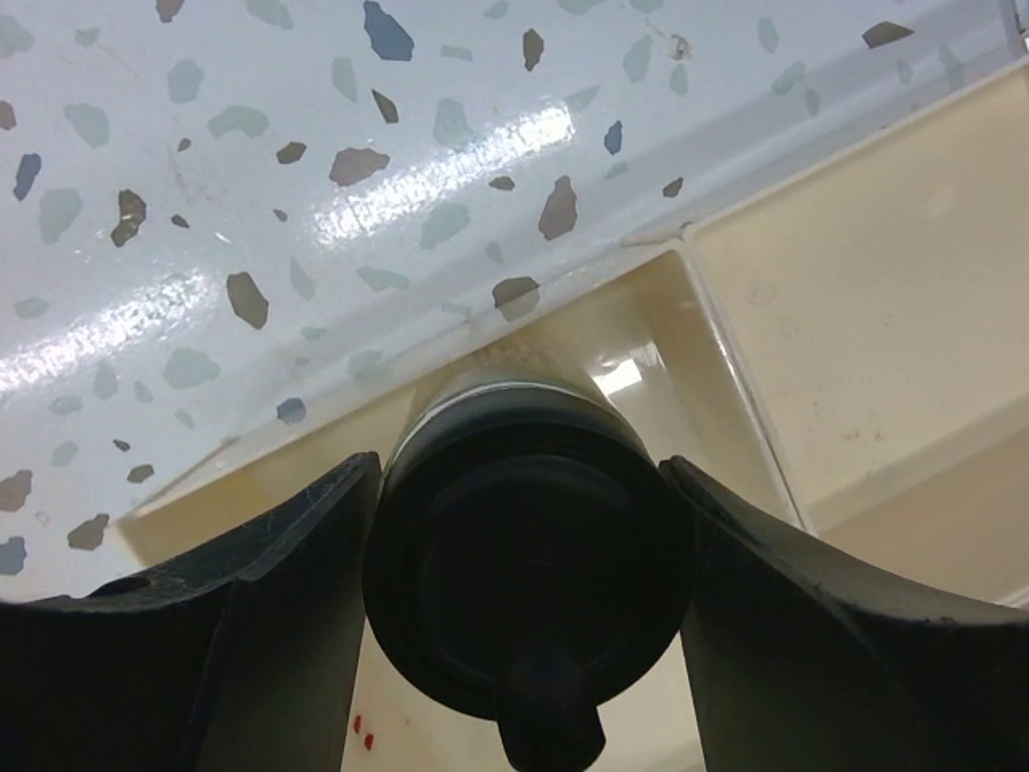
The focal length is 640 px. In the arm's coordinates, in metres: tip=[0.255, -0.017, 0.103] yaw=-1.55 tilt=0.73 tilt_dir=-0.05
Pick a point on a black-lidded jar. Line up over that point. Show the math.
Black-lidded jar: pixel (531, 531)
Where the gripper would land: (521, 471)
Gap right in the picture ≈ 0.000 m
Gap up in the picture ≈ 0.002 m
Picture right, in the arm's axes = (cos(yaw), sin(yaw)) = (cos(-1.55), sin(-1.55)) = (0.021, -1.000)
Picture up, in the arm's axes = (-sin(yaw), cos(yaw)) = (1.000, 0.021)
Move = gap right × picture right + gap up × picture up = 0.000 × (0.021, -1.000) + 0.002 × (1.000, 0.021) = (0.002, 0.000) m
New position = tip + move = (0.255, -0.017) + (0.002, 0.000) = (0.257, -0.017) m
Distance to move = √(0.002² + 0.000²) = 0.002 m
Lined up already (within 0.02 m)? 0.002 < 0.02, so yes
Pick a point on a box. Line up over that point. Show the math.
Box: pixel (836, 322)
Where the gripper would land: (521, 471)
Gap right in the picture ≈ 0.127 m
Gap up in the picture ≈ 0.032 m
Picture right, in the arm's axes = (cos(yaw), sin(yaw)) = (cos(-1.55), sin(-1.55)) = (0.021, -1.000)
Picture up, in the arm's axes = (-sin(yaw), cos(yaw)) = (1.000, 0.021)
Move = gap right × picture right + gap up × picture up = 0.127 × (0.021, -1.000) + 0.032 × (1.000, 0.021) = (0.035, -0.126) m
New position = tip + move = (0.255, -0.017) + (0.035, -0.126) = (0.290, -0.143) m
Distance to move = √(0.035² + (-0.126)²) = 0.131 m
Lined up already (within 0.02 m)? 0.131 ≥ 0.02, so no
